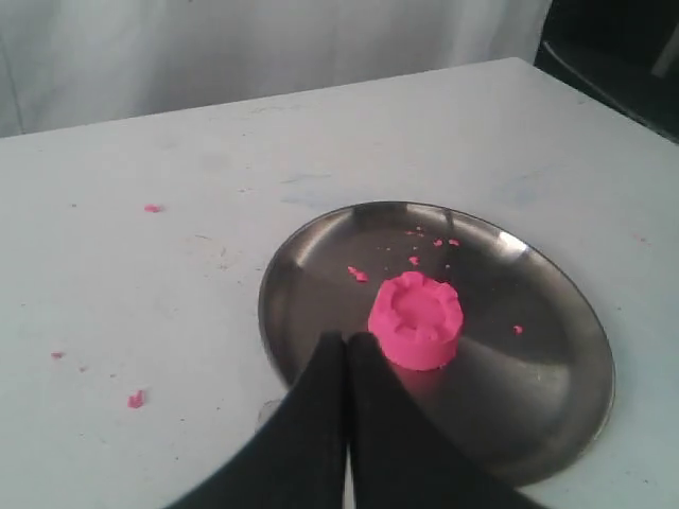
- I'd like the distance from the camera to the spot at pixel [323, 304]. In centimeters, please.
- Roughly 39.2 centimeters
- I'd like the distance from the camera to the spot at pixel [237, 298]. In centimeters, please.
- Roughly 39.2 centimeters
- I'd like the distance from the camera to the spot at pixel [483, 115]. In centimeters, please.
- Roughly 69.6 centimeters
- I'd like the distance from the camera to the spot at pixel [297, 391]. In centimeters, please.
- Roughly 8.9 centimeters
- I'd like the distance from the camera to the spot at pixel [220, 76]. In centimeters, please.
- Roughly 67.3 centimeters
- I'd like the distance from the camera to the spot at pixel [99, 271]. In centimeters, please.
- Roughly 39.3 centimeters
